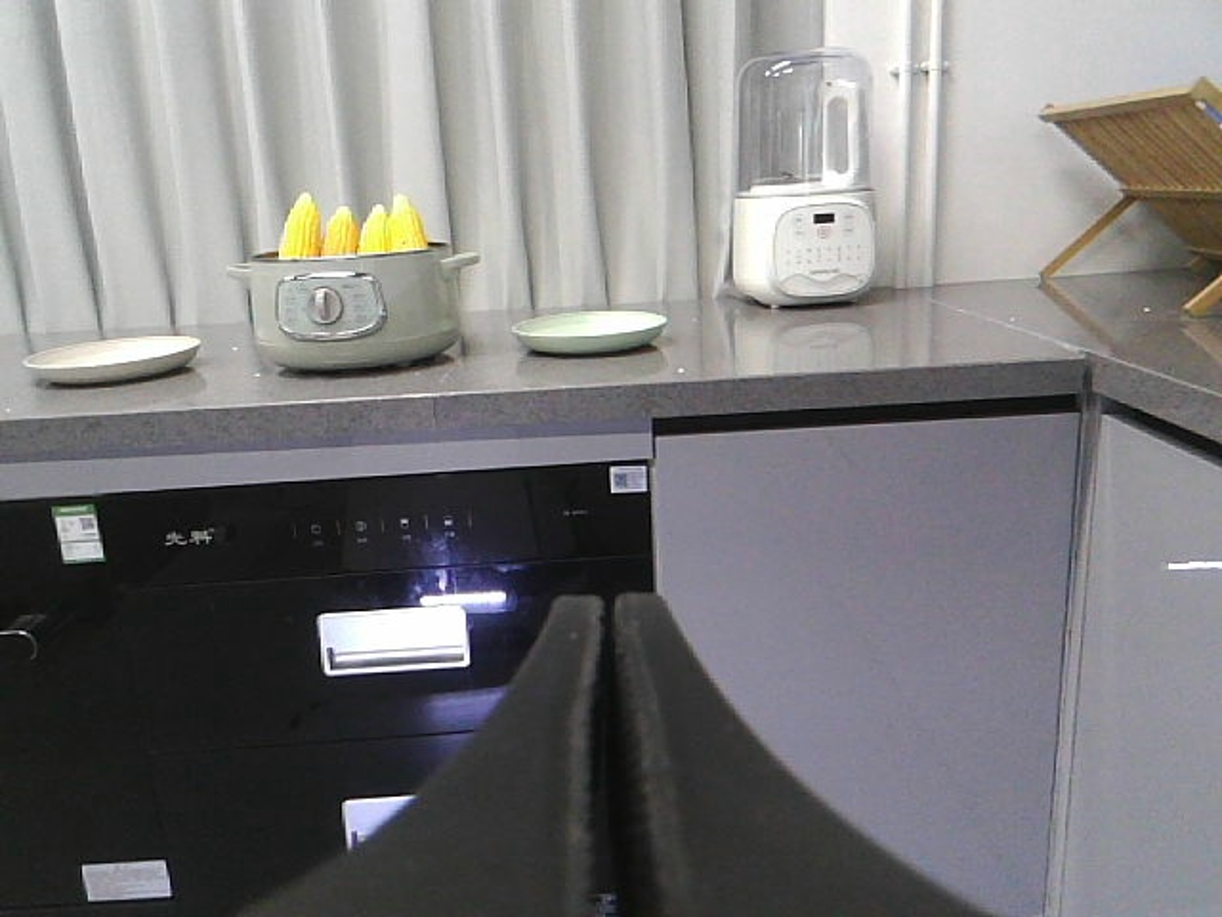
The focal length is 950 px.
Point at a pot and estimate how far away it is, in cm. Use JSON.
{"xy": [346, 310], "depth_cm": 104.4}
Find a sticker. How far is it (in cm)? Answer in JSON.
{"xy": [138, 879], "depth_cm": 113.0}
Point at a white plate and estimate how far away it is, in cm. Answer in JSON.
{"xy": [554, 339], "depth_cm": 111.7}
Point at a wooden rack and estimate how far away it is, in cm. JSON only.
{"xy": [1156, 142], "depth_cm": 127.7}
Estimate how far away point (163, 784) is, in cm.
109.7
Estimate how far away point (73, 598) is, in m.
1.031
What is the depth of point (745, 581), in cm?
105.1
